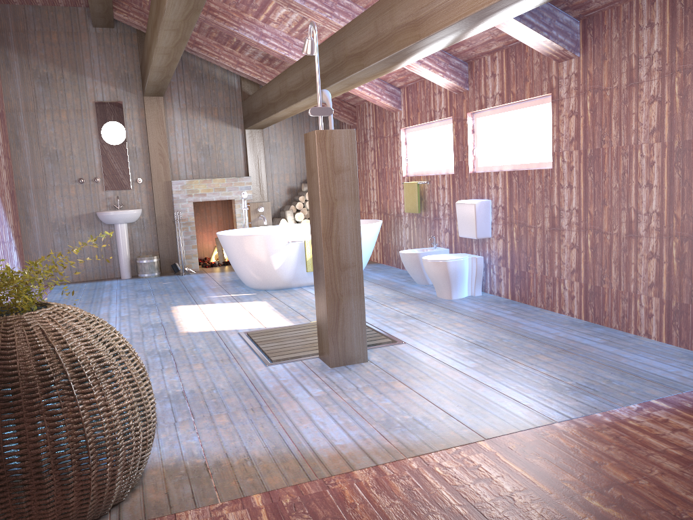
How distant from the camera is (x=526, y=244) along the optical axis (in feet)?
17.0

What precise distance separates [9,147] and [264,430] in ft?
22.0

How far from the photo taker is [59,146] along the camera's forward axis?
8.01 m

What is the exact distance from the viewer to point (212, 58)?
7.90m

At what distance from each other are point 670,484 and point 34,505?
7.30ft

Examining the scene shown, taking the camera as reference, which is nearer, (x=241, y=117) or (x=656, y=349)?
(x=656, y=349)

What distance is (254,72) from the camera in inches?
319

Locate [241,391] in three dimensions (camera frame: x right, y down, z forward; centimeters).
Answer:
(-61, 76, 347)

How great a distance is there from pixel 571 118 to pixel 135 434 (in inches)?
148

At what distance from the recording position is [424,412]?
9.85 feet

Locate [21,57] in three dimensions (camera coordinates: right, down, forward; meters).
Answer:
(-4.19, -2.61, 7.75)

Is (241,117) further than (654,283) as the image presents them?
Yes

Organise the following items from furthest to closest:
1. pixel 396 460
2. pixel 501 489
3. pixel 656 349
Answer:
1. pixel 656 349
2. pixel 396 460
3. pixel 501 489

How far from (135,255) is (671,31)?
7.07 meters

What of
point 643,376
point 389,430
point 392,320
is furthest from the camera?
point 392,320

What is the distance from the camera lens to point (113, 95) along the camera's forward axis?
8172mm

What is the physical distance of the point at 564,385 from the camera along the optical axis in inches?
128

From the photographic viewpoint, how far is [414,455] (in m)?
2.55

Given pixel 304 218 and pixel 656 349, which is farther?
pixel 304 218

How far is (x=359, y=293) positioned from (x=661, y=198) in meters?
2.01

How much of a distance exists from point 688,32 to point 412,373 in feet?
8.45

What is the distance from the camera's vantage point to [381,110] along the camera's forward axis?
7795 mm

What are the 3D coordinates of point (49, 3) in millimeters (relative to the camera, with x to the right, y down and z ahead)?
(-3806, -3287, 7680)
